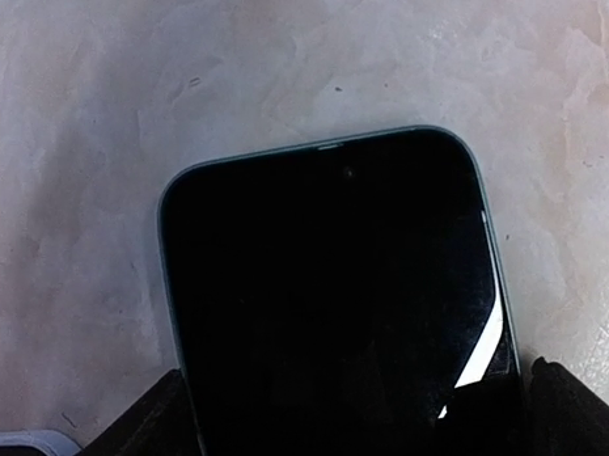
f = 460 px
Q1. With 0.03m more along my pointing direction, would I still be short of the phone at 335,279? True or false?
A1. False

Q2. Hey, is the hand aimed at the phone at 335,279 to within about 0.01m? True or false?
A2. False

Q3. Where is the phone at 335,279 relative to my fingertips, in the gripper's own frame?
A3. Left: 0.006m, then up: 0.021m, then forward: 0.016m

